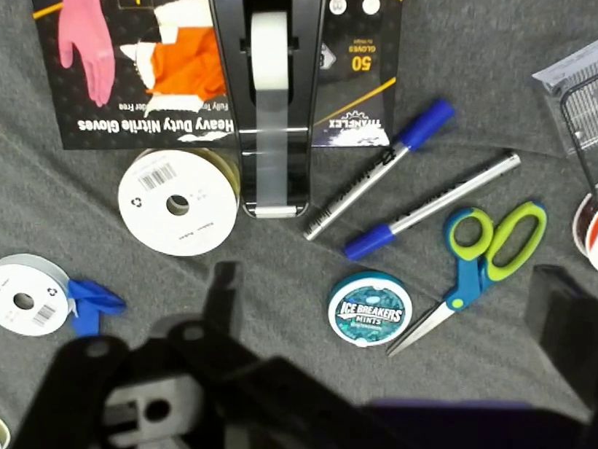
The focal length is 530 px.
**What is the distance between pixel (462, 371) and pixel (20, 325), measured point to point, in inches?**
17.6 inches.

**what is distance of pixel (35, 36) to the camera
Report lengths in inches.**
16.0 inches.

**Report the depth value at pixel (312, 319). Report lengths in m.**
0.533 metres.

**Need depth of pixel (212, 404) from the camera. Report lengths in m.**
0.102 metres.

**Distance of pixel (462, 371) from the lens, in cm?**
56.2 centimetres.

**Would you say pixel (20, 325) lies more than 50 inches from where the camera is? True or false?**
False.

